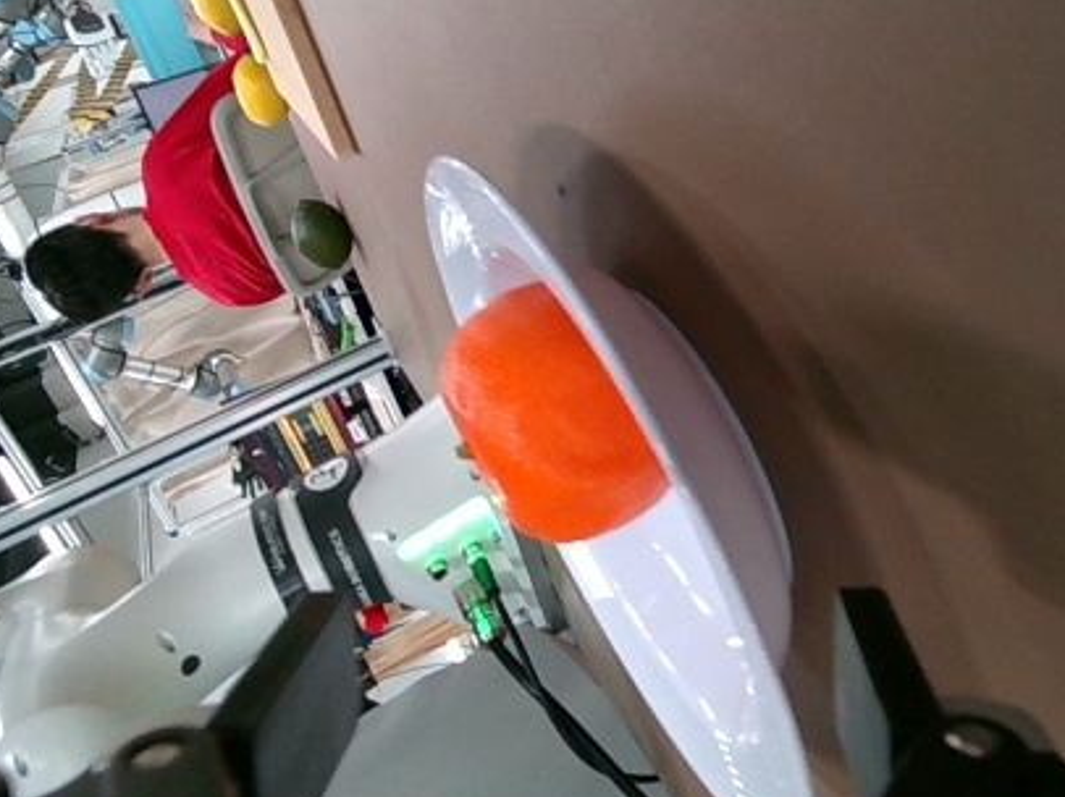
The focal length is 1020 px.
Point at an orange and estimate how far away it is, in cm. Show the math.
Position in the image: (546, 428)
Endpoints: (478, 316), (610, 527)
Apparent span = sqrt((610 - 478)**2 + (527 - 316)**2) = 249 px
Physical span ~ 6.6 cm
Distance = focal length * physical span / apparent span = 1020 * 6.6 / 249 = 27.0 cm
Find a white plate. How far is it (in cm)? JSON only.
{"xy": [688, 585], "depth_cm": 33.4}
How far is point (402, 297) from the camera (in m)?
0.948
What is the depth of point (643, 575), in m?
0.356
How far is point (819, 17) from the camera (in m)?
0.156
